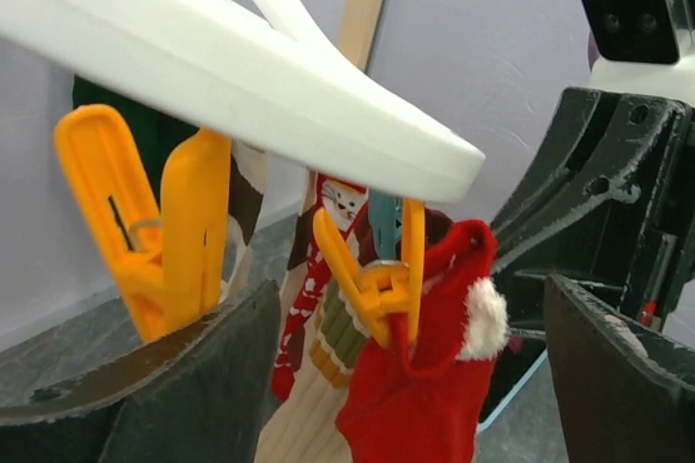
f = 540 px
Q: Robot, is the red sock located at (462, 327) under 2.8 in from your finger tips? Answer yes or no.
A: yes
